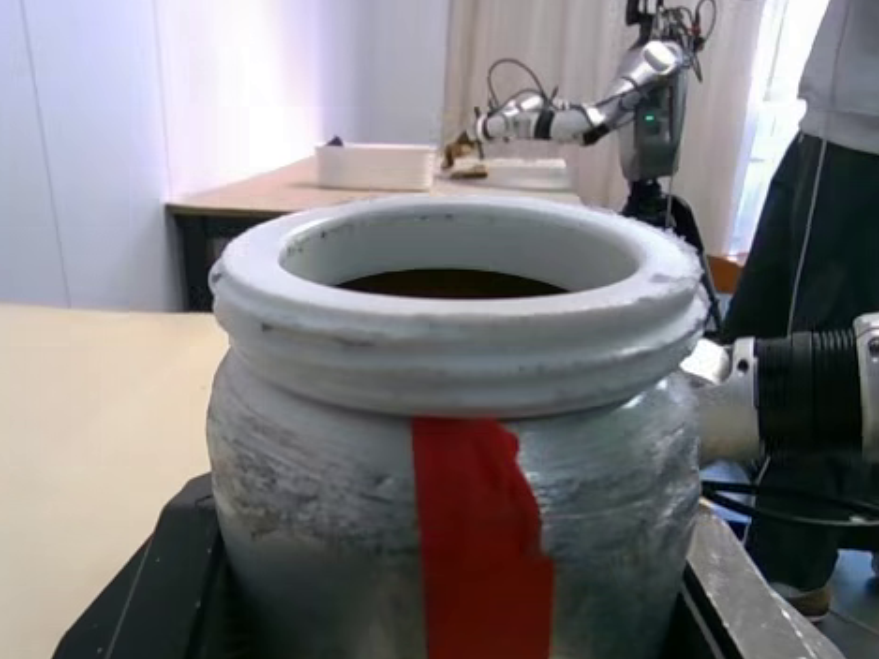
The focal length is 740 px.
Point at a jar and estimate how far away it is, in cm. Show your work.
Location: (465, 605)
Opposite edges: (225, 541), (686, 541)
Apparent size = 686 - 225 = 461 px
Real size ≈ 4.0 cm
Depth = focal length × real size / apparent size = 740 × 4.0 / 461 = 6.4 cm
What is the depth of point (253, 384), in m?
0.061
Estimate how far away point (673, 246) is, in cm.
6.7
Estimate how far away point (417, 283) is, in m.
0.077
